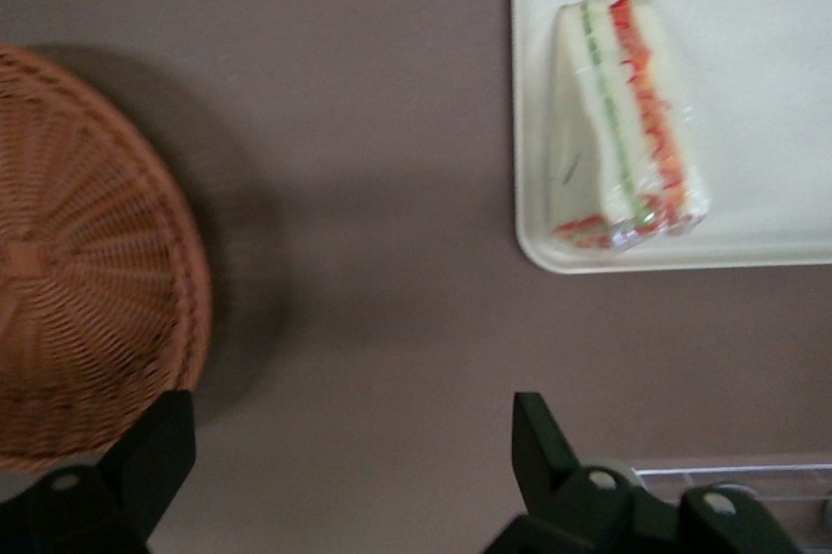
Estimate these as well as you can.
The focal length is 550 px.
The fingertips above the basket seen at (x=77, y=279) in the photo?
No.
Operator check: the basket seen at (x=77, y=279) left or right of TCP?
Confirmed: left.
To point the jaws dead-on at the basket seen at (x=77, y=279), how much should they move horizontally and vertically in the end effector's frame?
Shift 0.21 meters left and 0.02 meters down.
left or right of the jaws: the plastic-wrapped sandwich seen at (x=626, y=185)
Hmm, right.
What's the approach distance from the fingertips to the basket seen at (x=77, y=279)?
0.22 meters along the approach axis.
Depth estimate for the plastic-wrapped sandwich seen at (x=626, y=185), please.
Around 0.25 meters.
